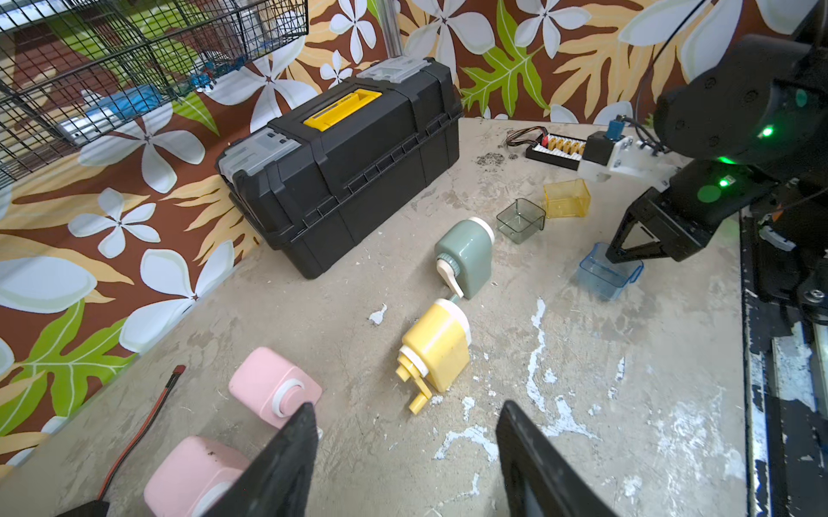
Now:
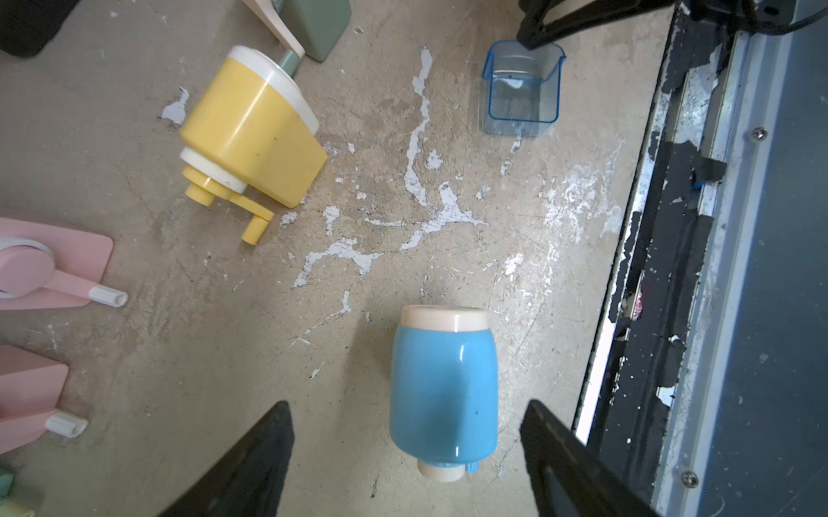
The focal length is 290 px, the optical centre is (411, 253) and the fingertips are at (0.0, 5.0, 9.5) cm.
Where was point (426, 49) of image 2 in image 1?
[540, 299]
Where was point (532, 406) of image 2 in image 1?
out of view
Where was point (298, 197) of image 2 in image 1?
[446, 386]
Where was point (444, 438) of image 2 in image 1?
out of view
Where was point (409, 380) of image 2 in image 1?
out of view
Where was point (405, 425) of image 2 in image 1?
out of view
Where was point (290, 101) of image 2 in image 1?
[464, 328]
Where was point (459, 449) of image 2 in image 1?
out of view
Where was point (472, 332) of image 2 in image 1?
out of view
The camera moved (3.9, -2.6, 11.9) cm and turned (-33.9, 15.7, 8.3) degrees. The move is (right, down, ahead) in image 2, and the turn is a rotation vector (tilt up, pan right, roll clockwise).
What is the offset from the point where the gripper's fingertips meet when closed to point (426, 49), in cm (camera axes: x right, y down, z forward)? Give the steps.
Same point in image 1: (540, 299)
Lens distortion: small, but non-square pixels can throw off triangulation
Estimated depth: about 24.8 cm
Right of the camera: about 1.3 cm
Down from the camera: about -16.4 cm
Offset = (right, down, depth) - fingertips = (1.3, -16.4, 24.8) - (0.0, 5.0, 9.5) = (1.3, -21.4, 15.3) cm
Is that point where the fingertips would close? no
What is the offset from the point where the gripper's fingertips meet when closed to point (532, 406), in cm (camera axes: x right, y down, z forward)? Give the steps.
Same point in image 1: out of view, so can't triangulate
Estimated depth: about 8.4 cm
Right of the camera: about 3.5 cm
Down from the camera: about 4.1 cm
Offset = (right, down, depth) - fingertips = (3.5, 4.1, 8.4) - (0.0, 5.0, 9.5) = (3.5, -0.9, -1.1) cm
Is that point where the fingertips would close? maybe
